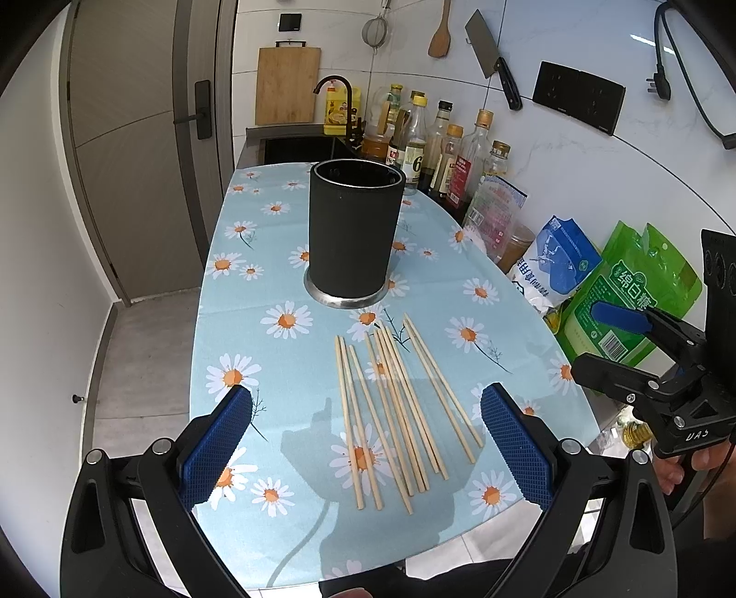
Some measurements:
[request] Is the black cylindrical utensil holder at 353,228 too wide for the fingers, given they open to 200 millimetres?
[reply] No
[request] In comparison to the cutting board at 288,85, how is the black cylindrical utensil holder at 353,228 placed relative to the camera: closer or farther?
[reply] Closer
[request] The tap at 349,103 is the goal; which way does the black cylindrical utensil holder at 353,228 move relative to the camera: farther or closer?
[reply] Farther
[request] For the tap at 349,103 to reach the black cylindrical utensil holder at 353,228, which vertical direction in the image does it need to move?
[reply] Down
